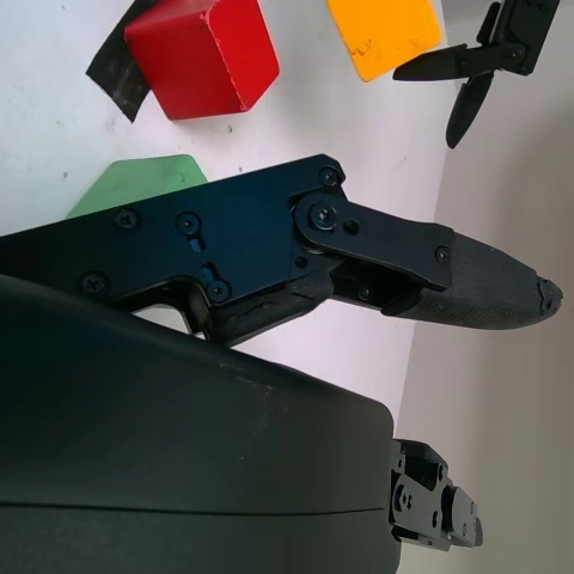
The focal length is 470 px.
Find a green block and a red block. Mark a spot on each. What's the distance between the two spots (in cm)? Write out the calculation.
Green block: pixel (129, 179), depth: about 20.3 cm
Red block: pixel (205, 53), depth: about 21.0 cm
Difference in the image plane: about 6.6 cm
Depth difference = 21.0 - 20.3 = 0.7 cm
Straight-line distance = sqrt(difference in the image plane^2 + depth difference^2) = sqrt(6.6^2 + 0.7^2) = 6.6 cm
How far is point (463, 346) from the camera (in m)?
1.006
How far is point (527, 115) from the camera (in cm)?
141.6
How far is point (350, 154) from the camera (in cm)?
51.1
